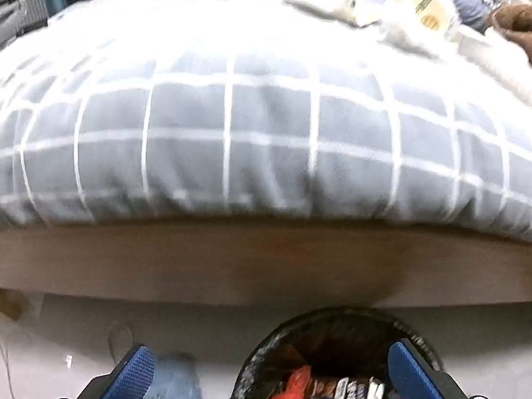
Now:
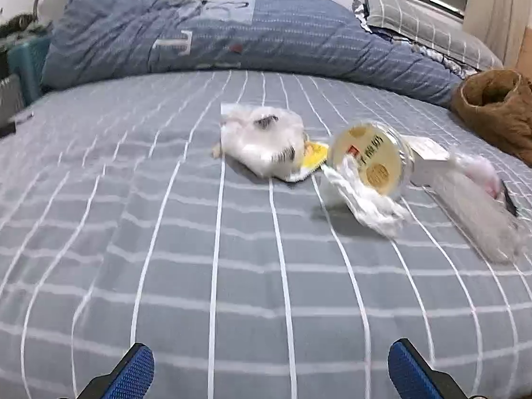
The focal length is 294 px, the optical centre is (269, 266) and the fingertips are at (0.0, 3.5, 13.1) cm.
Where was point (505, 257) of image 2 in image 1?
out of view
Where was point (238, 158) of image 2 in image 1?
[305, 3]
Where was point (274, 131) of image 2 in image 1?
out of view
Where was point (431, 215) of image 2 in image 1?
[476, 71]
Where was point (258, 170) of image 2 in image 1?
[323, 9]
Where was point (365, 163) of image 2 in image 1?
[418, 14]
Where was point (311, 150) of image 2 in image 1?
[365, 12]
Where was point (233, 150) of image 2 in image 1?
out of view
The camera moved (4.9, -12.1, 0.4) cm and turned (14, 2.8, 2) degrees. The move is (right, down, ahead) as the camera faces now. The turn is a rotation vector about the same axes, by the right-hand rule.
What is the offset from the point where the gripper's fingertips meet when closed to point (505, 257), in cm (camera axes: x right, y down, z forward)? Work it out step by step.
Match in image 1: out of view, so can't triangulate
Depth ≈ 21.9 cm
Right of the camera ≈ 23.1 cm
Down from the camera ≈ -1.0 cm
From the fingertips = (right, down, depth) - fingertips = (23.1, -1.0, 21.9) - (0.0, 3.5, 13.1) = (23.1, -4.5, 8.8) cm
Would closing now pinch that exact spot? no
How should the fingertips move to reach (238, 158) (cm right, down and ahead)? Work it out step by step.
Match in image 1: (305, 3)
Lens distortion: too large to triangulate
Depth ≈ 28.5 cm
Right of the camera ≈ -3.2 cm
Down from the camera ≈ -11.1 cm
From the fingertips = (right, down, depth) - fingertips = (-3.2, -11.1, 28.5) - (0.0, 3.5, 13.1) = (-3.2, -14.6, 15.4) cm
Would closing now pinch that exact spot? no
